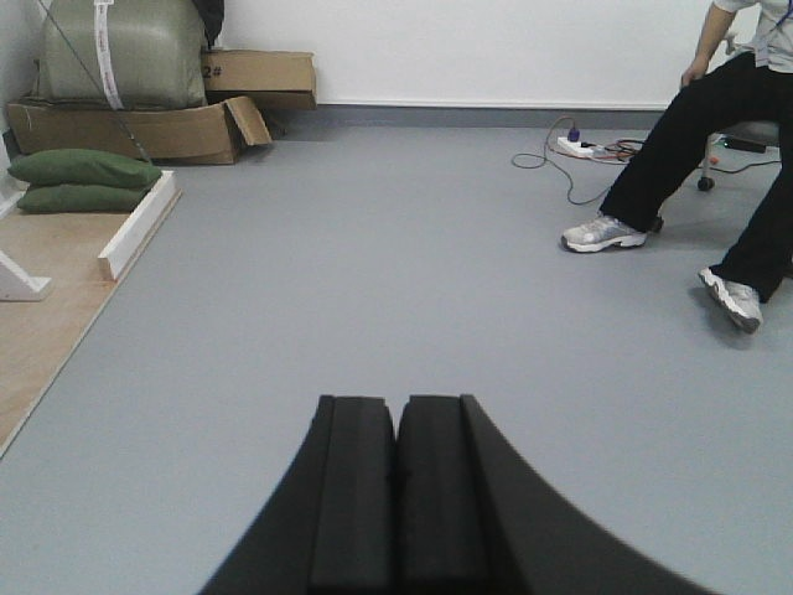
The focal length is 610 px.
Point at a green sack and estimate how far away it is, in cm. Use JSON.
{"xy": [58, 166], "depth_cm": 213.7}
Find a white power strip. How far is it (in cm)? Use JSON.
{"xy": [571, 148], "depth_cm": 286.3}
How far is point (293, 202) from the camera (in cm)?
235.8
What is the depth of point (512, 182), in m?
2.571
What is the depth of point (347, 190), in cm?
246.9
